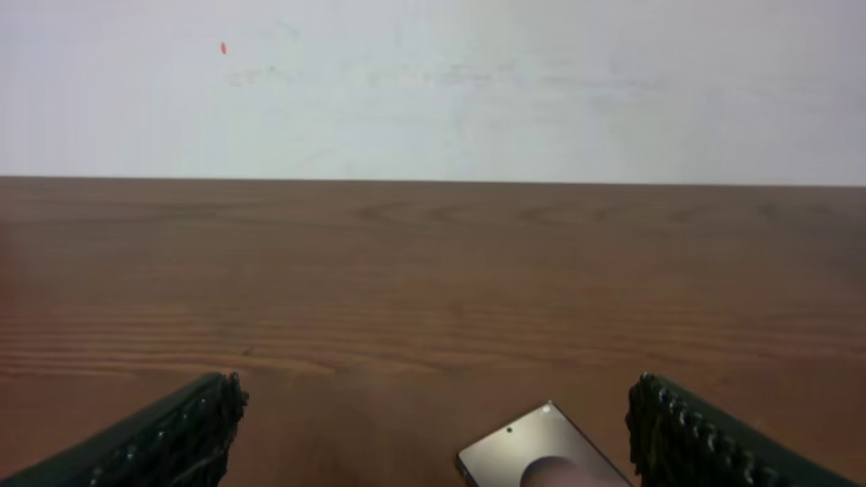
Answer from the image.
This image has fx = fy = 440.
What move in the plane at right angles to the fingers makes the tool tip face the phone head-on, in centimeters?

right: 5.9cm, down: 15.0cm

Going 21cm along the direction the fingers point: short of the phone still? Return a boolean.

false

